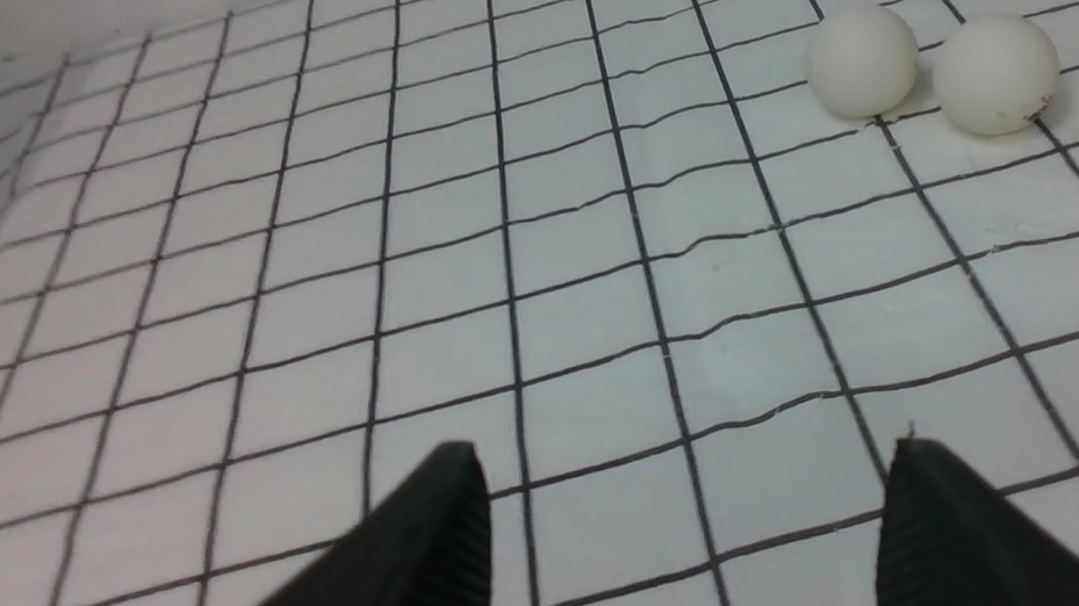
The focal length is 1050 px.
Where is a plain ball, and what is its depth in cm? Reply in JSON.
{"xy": [861, 47], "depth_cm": 37.1}
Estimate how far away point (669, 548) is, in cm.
27.4
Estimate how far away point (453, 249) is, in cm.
38.6
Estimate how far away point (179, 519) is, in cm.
32.0
